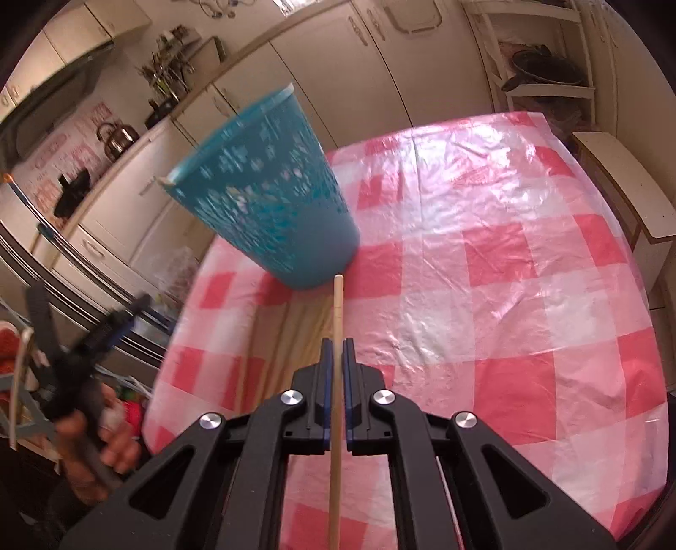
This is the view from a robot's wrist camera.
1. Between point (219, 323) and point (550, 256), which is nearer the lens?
Point (550, 256).
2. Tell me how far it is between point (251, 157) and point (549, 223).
23.3 centimetres.
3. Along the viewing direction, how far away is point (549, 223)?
16.0 centimetres.
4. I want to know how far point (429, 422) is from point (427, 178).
25.7 centimetres.
